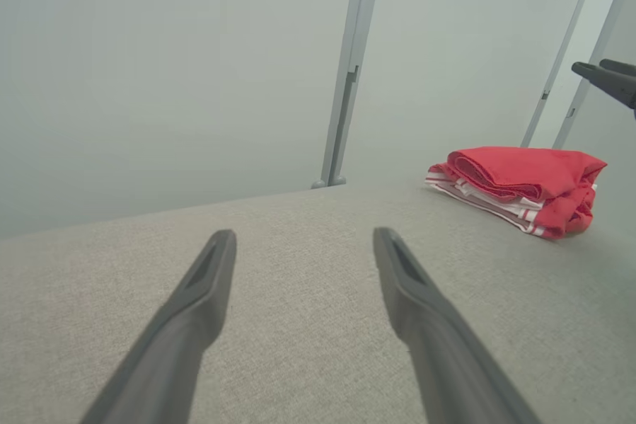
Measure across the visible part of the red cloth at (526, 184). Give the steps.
Physical span ≈ 22.0 cm
Edge pixels: (442, 163), (593, 202)
Apparent span = √((593 - 442)² + (202 - 163)²) = 156 px
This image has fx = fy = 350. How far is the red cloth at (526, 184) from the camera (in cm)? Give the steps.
Depth = focal length × physical span / apparent span = 350 × 22.0 / 156 = 49.4 cm
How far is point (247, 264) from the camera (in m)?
0.28
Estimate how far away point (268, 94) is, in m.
0.70
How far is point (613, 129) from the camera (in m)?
1.11
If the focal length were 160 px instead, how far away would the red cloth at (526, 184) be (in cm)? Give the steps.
Depth = focal length × physical span / apparent span = 160 × 22.0 / 156 = 22.6 cm
